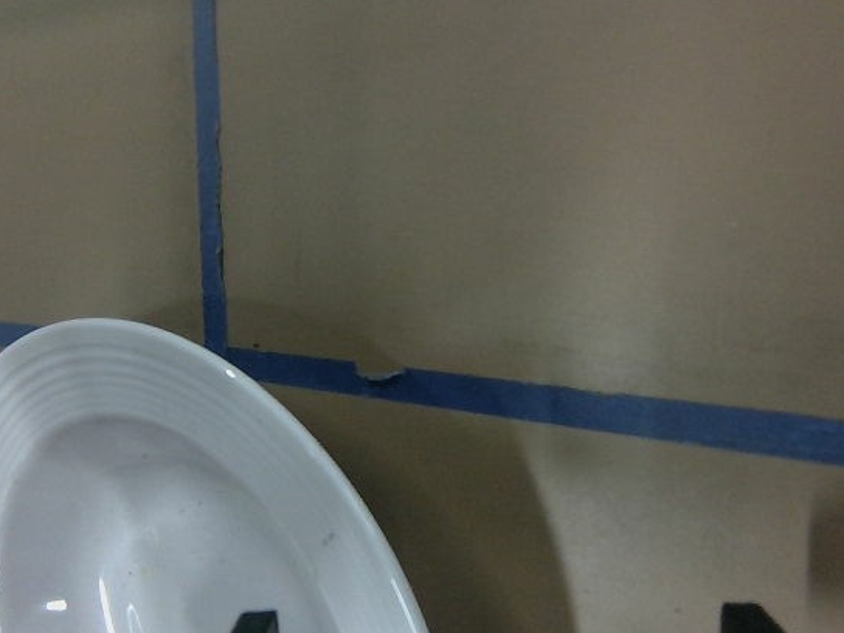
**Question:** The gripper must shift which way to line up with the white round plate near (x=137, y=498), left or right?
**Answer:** left

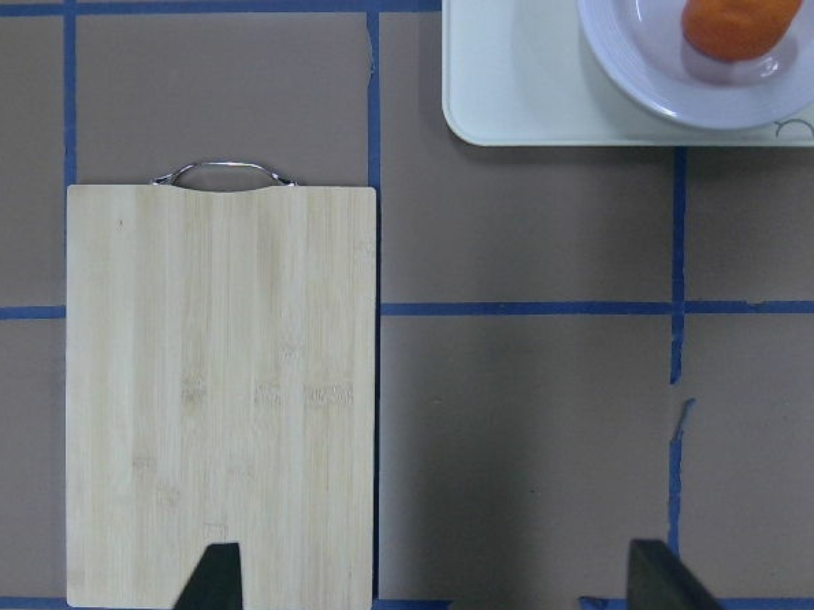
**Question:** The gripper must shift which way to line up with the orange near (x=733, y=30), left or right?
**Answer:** right

